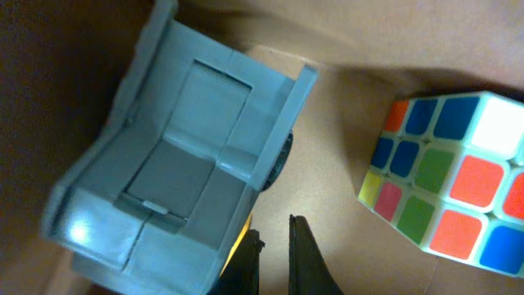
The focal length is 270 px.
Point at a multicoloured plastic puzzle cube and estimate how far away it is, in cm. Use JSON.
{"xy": [443, 189], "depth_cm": 8.9}
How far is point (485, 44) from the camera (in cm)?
6.9
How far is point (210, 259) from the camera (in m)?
0.074
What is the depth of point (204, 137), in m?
0.084
